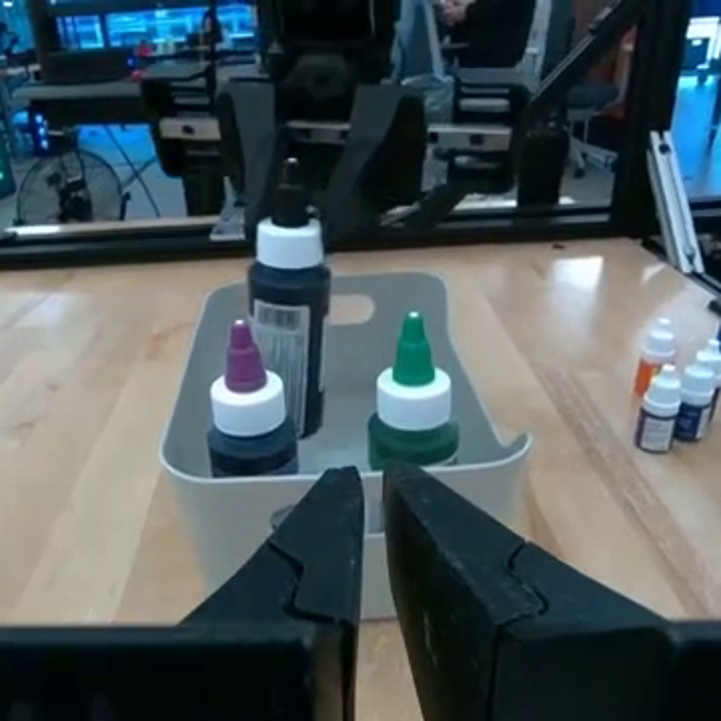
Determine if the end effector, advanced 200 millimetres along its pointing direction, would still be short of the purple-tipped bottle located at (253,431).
no

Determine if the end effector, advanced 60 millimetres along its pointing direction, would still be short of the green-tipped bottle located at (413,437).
yes

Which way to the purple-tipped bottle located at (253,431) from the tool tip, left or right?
Left for the purple-tipped bottle located at (253,431).

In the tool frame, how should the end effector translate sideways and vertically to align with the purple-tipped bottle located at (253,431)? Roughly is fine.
It's 30 millimetres left and 49 millimetres down in the gripper's frame.

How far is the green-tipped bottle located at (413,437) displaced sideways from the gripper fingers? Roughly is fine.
Estimate: 30 millimetres right.

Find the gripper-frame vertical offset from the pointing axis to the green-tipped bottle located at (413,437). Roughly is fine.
The up/down offset of the green-tipped bottle located at (413,437) from the tool axis, in the tool frame, is 53 millimetres down.

